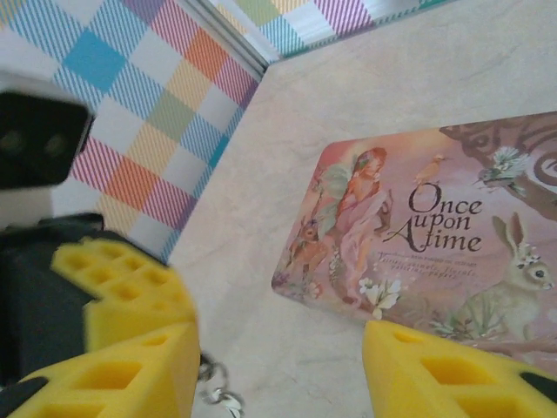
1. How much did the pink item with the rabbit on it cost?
Can't tell from the photo.
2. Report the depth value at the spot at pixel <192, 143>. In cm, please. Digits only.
80.5
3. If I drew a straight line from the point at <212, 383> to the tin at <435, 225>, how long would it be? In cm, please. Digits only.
36.4
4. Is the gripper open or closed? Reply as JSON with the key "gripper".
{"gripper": "open"}
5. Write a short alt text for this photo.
Yellow gripper fingers reach toward a pink illustrated item with fairy-tale artwork on a pale surface.
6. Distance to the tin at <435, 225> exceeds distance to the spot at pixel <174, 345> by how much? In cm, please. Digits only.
18.1
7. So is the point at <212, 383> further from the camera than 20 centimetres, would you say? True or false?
True.
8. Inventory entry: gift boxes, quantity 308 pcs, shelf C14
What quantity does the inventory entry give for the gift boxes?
The entry gives a quantity of 308 pcs.
